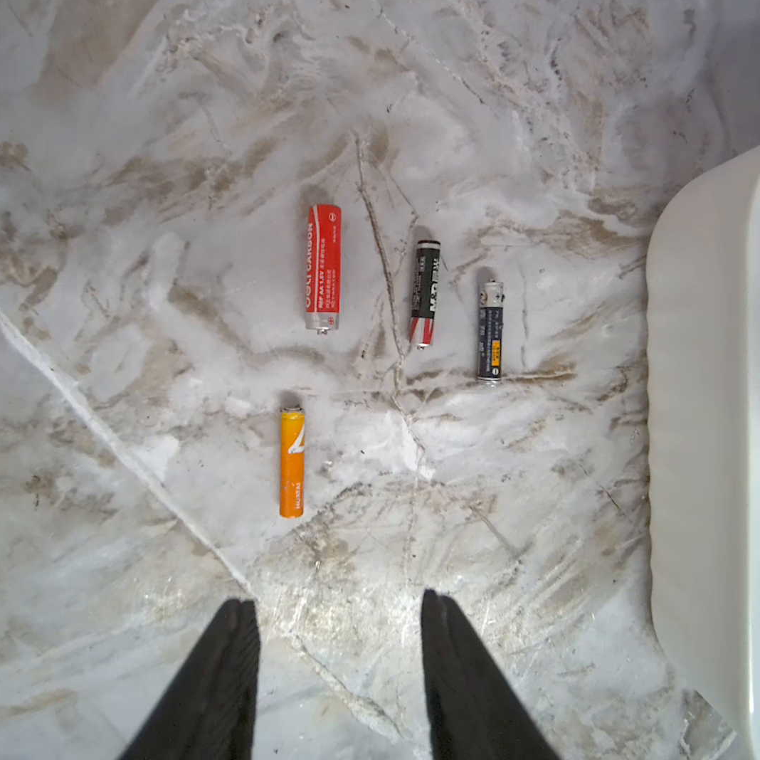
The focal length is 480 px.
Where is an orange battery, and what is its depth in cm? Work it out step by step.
Pixel: (290, 420)
Endpoints: (291, 517), (293, 408)
Size in the image = √((293 - 291)² + (517 - 408)²) = 109 px
True size ≈ 4.3 cm
Depth = focal length · true size / size in the image = 480 · 4.3 / 109 = 18.9 cm
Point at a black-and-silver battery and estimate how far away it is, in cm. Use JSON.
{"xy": [489, 299], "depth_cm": 20.6}
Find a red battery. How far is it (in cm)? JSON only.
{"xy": [324, 218], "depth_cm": 19.4}
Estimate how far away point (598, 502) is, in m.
0.225
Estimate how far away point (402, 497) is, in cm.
21.5
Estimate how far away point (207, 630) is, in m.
0.083
